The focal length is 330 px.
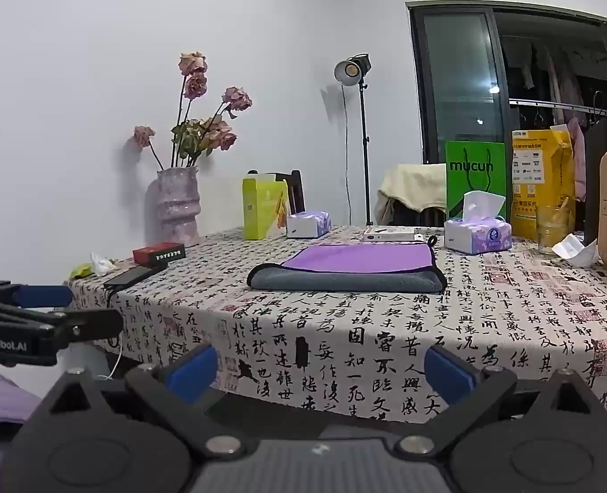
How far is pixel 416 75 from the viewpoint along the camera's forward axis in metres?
2.082

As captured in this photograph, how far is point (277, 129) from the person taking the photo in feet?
5.272

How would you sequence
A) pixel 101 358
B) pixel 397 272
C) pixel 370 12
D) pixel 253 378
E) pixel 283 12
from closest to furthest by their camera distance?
pixel 253 378, pixel 397 272, pixel 101 358, pixel 283 12, pixel 370 12

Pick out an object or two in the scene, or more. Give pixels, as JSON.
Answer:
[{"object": "towel", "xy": [347, 270]}]

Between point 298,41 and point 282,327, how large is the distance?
1916mm

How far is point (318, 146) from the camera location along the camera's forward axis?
202.6 centimetres

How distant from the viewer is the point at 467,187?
0.827m

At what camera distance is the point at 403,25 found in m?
2.003

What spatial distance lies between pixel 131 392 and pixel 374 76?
253.8cm

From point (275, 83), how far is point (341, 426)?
1621 millimetres

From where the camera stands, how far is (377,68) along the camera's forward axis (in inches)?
84.88

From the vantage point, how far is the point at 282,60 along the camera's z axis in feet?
5.252

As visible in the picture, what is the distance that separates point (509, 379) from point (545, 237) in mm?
695

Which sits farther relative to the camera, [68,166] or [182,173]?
[182,173]

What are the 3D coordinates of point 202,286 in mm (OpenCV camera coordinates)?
(-173, 67, 542)

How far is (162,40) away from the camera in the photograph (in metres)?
0.899

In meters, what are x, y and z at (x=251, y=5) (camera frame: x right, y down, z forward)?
(-0.279, -1.208, 1.310)

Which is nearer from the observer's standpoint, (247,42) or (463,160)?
(463,160)
